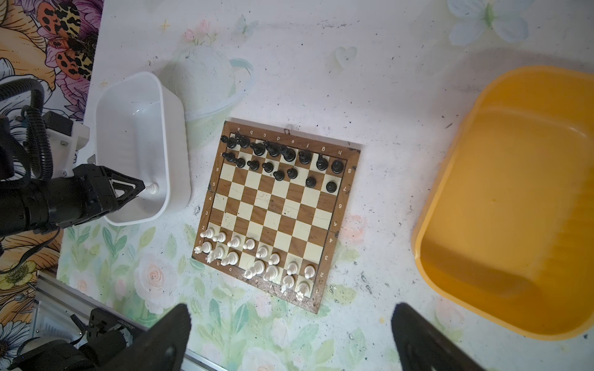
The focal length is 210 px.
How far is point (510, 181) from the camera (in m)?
0.264
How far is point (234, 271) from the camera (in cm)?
35.4
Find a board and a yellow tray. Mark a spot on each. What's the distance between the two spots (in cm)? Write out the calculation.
Board: pixel (279, 206), depth: about 33.6 cm
Yellow tray: pixel (514, 192), depth: about 26.3 cm
Difference in the image plane: about 30.2 cm
Depth difference = 33.6 - 26.3 = 7.3 cm
Total distance = sqrt(difference in the image plane^2 + depth difference^2) = sqrt(30.2^2 + 7.3^2) = 31.1 cm
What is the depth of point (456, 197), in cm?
28.0
